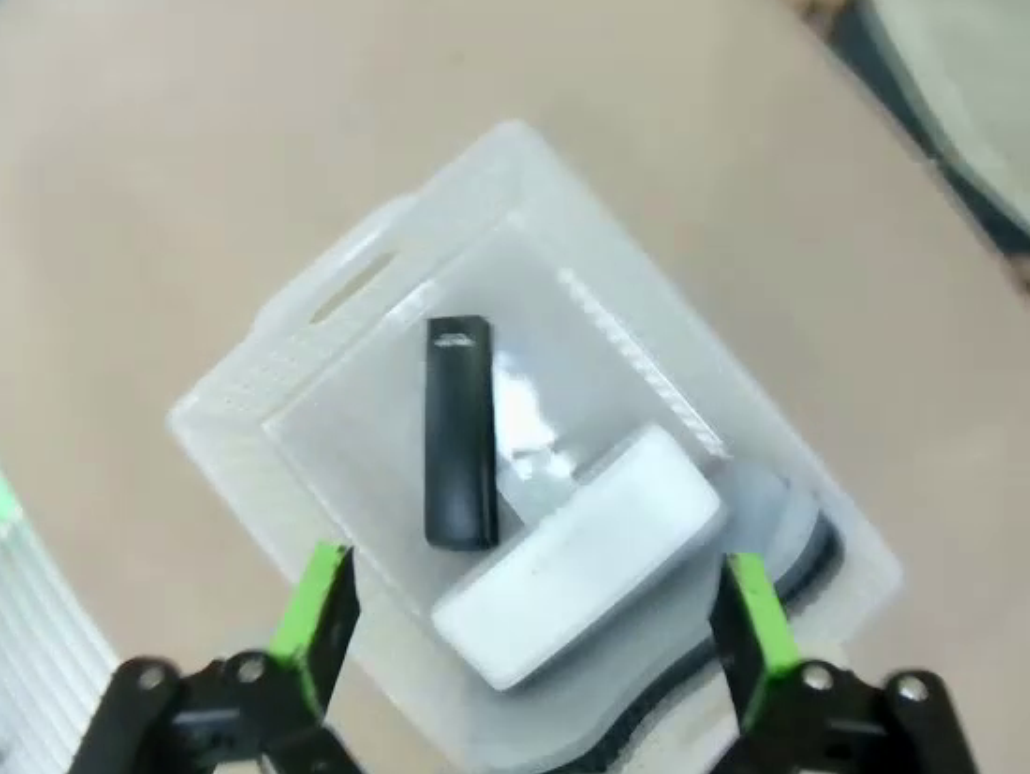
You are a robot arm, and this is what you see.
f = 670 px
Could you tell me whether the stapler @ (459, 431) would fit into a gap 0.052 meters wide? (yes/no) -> Yes.
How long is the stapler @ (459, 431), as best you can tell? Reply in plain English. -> Estimated 0.113 meters.
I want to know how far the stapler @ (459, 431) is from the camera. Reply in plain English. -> Roughly 0.313 meters.
